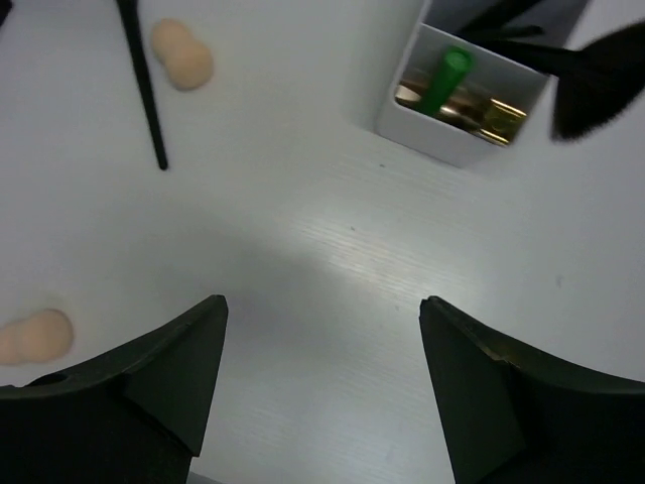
What forward advance puts the fingertips level with the green tube? Measure in m. -> Approx. 0.176 m.
How should I move, left or right, to get my gripper in line with the green tube? -> Right, as far as I can tell.
If I'm looking through this camera, how far away is the thin black stick seen at x=133, y=30? Measure in m. -> Depth: 0.325 m.
How much left-right adjustment before the fingers are lined up with the thin black stick seen at x=133, y=30? Measure in m. -> Close to 0.158 m left.
